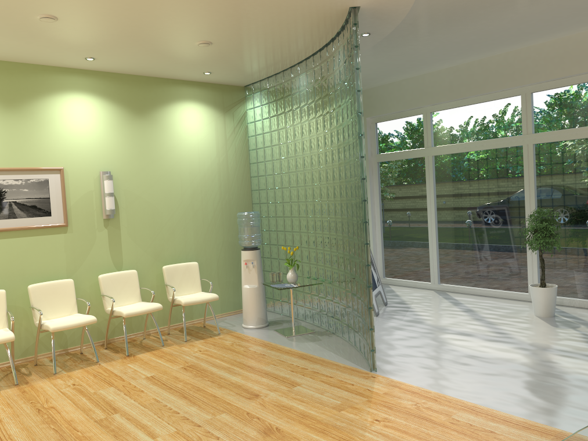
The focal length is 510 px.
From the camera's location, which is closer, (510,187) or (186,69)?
(186,69)

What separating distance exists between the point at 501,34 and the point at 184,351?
5.34m

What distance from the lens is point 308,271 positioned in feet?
21.9

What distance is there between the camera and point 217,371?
200 inches

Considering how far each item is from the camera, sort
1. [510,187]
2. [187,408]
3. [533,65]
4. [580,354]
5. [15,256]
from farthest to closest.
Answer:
[510,187] → [533,65] → [15,256] → [580,354] → [187,408]

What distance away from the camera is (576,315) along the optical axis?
6.39m

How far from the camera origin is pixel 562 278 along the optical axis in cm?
693

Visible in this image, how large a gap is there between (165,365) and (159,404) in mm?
1047

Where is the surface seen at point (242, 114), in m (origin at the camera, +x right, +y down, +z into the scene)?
(-0.76, -1.57, 7.64)

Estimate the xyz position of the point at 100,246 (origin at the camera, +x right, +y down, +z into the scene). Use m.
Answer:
(-2.37, 0.32, 6.31)

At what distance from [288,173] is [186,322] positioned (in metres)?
2.46

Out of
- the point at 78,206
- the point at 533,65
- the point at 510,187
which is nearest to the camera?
the point at 78,206

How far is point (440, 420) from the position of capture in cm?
372

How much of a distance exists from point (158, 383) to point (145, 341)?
5.27 ft

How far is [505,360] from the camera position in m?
4.92

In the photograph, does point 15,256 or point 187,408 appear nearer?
point 187,408

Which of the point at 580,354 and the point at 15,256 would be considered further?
the point at 15,256

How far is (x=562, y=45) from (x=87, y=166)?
614 centimetres

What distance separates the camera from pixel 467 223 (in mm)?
7966

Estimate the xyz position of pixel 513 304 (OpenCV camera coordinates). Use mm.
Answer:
(3057, 1165, 7159)

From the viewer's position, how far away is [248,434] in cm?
367

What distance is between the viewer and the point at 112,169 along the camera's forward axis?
21.0ft

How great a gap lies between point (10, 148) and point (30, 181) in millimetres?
414
